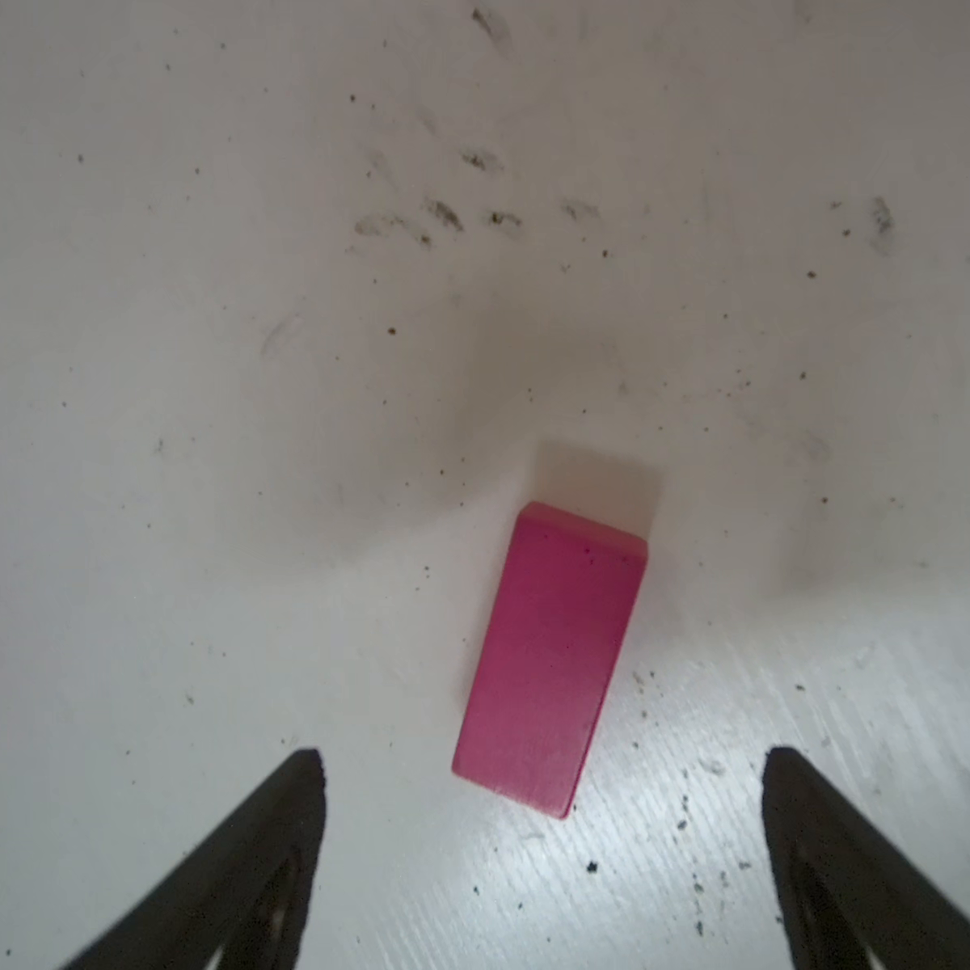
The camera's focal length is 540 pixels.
How far forward, along the gripper's axis, is the magenta block @ [551, 660] from the tips of the jaws? (Unit: cm) Answer in JSON. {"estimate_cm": 3}
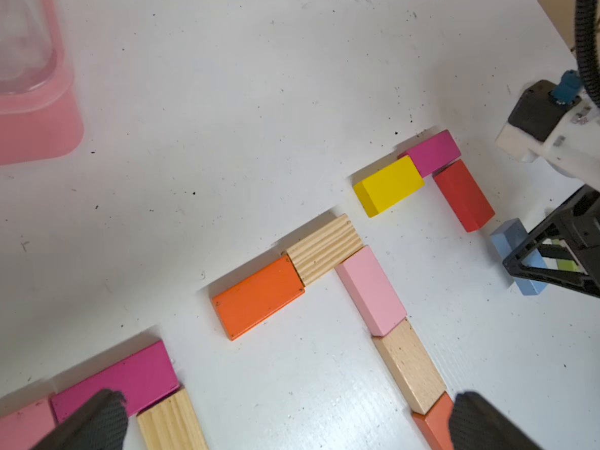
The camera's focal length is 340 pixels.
How far forward, along the gripper's axis, is the yellow block @ [387, 185] from the tips of the jaws? (Unit: cm) Answer in JSON. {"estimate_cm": 21}
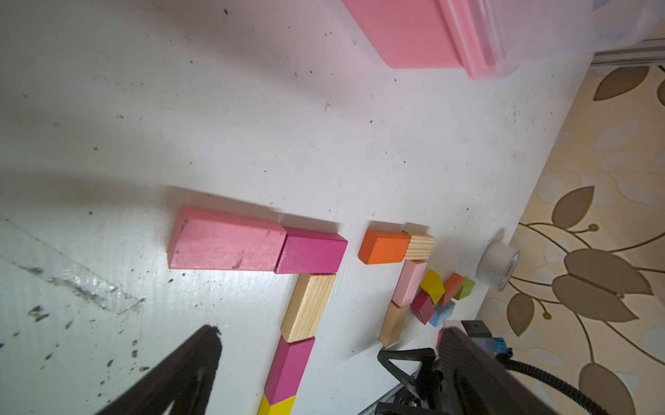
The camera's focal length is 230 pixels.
How far forward, along the gripper's axis, is the pink block @ [224, 245] from the tips of the jaws? (Unit: cm) Answer in JSON. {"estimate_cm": 5}
